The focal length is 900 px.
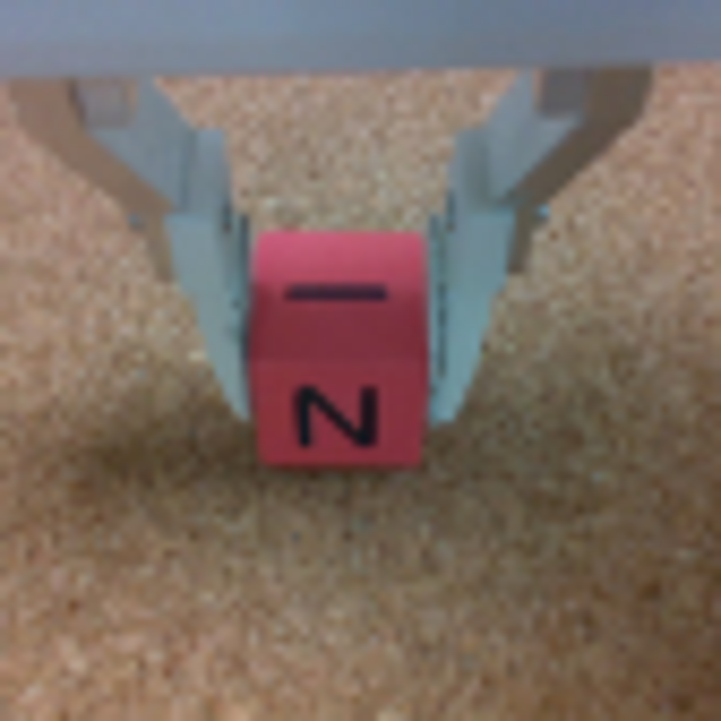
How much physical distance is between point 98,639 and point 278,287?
0.077 metres

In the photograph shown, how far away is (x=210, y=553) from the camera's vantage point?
18.7 centimetres

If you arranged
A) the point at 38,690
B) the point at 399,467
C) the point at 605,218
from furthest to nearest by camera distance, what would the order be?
the point at 605,218 > the point at 399,467 > the point at 38,690

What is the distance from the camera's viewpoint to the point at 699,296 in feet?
0.747

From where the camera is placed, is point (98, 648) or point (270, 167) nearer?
point (98, 648)

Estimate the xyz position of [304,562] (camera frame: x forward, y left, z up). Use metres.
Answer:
(0.185, 0.013, -0.041)

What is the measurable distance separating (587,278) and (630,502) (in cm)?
6.7

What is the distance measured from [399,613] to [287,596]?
0.074 ft

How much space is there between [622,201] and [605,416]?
77mm

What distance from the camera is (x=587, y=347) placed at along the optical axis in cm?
21.9

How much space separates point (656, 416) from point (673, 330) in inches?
1.09

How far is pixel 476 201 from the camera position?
0.479 feet

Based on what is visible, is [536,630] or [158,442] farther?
[158,442]

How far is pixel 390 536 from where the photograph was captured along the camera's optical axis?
18.8 centimetres

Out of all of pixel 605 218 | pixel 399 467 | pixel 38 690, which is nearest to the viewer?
pixel 38 690

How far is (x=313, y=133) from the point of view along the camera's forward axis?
0.922ft

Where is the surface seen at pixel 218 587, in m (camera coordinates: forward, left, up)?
(0.182, 0.030, -0.046)

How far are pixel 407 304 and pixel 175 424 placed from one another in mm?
68

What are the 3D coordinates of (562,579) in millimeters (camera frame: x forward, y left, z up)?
(180, -38, -43)

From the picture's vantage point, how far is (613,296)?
22.9cm

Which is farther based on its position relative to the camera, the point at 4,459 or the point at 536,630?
the point at 4,459

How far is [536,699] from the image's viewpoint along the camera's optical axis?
164 mm

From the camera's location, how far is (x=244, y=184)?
0.878 ft
